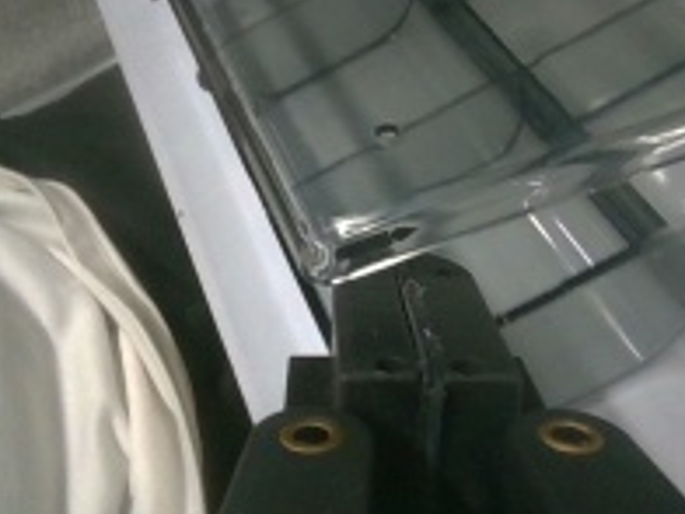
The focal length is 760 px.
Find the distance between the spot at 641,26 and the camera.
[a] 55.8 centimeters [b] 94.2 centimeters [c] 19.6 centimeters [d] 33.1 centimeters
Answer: [c]
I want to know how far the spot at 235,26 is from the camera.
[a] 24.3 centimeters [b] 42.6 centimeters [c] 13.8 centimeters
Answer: [a]
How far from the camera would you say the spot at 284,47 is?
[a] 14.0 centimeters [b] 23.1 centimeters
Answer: [b]
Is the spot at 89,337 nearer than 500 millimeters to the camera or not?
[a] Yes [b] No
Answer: [a]
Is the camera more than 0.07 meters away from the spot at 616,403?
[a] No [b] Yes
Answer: [b]
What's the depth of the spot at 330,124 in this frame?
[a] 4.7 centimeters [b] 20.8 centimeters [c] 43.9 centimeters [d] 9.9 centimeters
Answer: [b]
